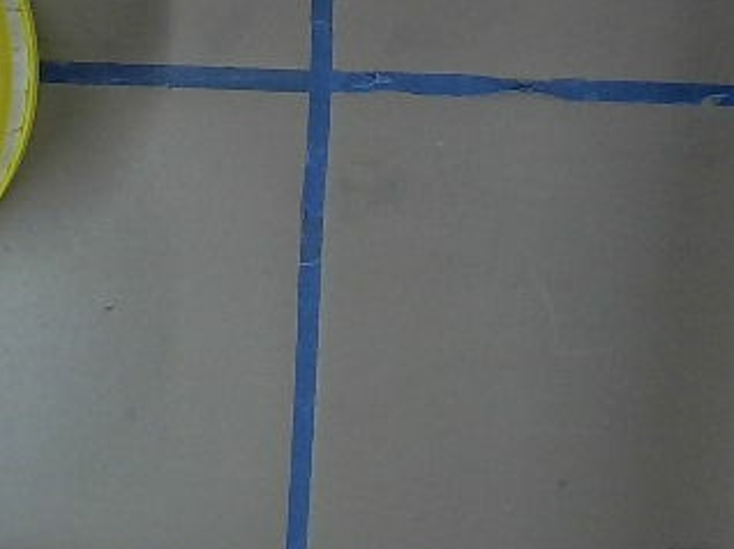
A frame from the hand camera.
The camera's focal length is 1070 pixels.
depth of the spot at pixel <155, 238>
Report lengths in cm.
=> 48.8 cm
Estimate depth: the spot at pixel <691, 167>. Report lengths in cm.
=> 50.1 cm
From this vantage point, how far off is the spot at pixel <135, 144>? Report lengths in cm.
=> 47.8 cm
